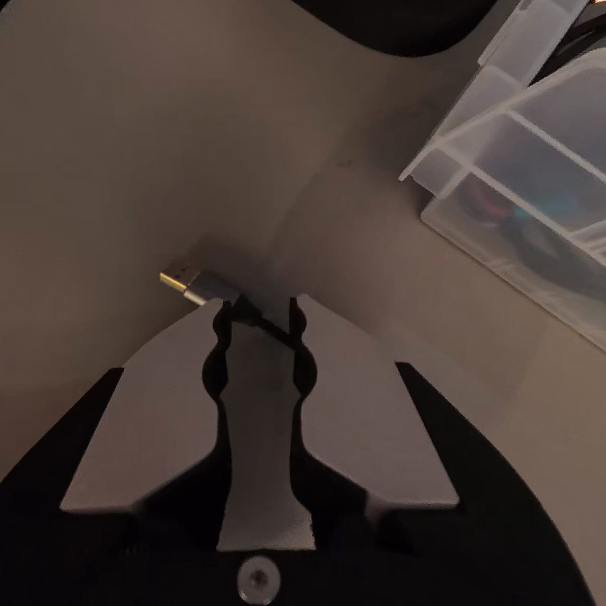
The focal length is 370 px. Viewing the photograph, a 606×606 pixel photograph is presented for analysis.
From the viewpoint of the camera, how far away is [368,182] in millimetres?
179

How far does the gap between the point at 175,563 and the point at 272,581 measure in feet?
0.046

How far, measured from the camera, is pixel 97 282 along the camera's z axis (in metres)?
0.155

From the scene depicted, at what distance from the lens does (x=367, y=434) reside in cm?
7.7

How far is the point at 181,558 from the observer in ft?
0.160

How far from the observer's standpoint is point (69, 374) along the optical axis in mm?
147

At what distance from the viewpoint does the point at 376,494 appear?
0.213 feet

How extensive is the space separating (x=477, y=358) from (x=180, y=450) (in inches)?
5.68

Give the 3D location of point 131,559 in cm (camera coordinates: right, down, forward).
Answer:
(-2.5, 3.7, 4.8)

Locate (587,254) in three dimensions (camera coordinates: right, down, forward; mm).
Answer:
(91, -15, 131)

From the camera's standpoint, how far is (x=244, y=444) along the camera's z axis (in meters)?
0.153

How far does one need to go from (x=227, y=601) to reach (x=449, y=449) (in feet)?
0.164

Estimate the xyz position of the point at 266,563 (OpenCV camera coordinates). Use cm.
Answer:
(-0.5, 3.7, 5.0)

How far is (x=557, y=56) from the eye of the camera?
187mm

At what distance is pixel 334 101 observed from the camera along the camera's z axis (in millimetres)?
183
